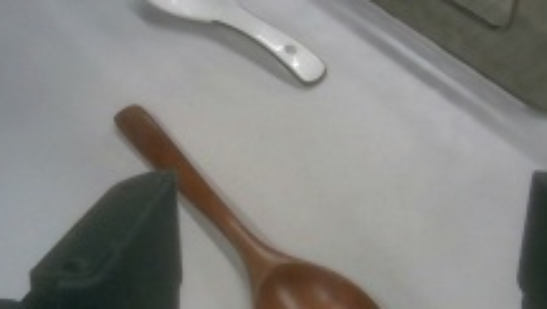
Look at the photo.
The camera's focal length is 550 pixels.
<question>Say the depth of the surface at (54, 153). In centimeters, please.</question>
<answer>It's roughly 27.1 cm from the lens.</answer>
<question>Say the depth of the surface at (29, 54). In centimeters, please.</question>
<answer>It's roughly 31.8 cm from the lens.</answer>
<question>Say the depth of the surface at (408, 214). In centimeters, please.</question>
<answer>It's roughly 22.9 cm from the lens.</answer>
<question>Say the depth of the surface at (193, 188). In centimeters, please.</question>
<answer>It's roughly 24.1 cm from the lens.</answer>
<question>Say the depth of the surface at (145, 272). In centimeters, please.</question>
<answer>It's roughly 8.3 cm from the lens.</answer>
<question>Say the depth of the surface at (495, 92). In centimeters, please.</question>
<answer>It's roughly 26.3 cm from the lens.</answer>
